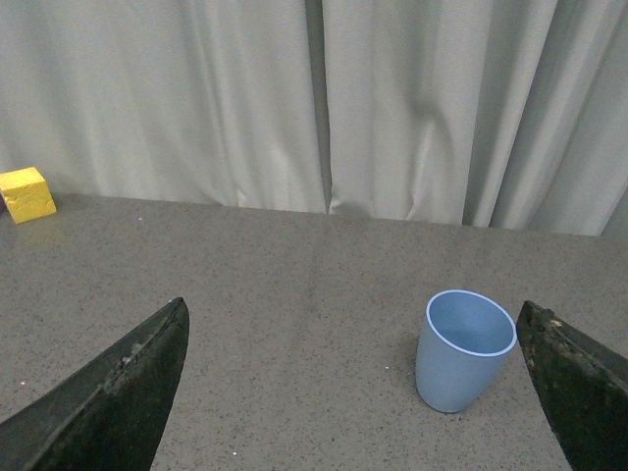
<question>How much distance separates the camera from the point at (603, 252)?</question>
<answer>25.8 inches</answer>
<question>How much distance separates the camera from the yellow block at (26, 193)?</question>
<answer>23.6 inches</answer>
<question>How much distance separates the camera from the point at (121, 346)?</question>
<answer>3.0 inches</answer>
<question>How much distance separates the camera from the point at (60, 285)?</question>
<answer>19.5 inches</answer>
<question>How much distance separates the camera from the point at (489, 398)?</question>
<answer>15.5 inches</answer>
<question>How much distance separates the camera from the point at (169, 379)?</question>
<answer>3.4 inches</answer>
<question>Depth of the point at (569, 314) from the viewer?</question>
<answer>20.6 inches</answer>
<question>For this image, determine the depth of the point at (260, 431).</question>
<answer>14.0 inches</answer>
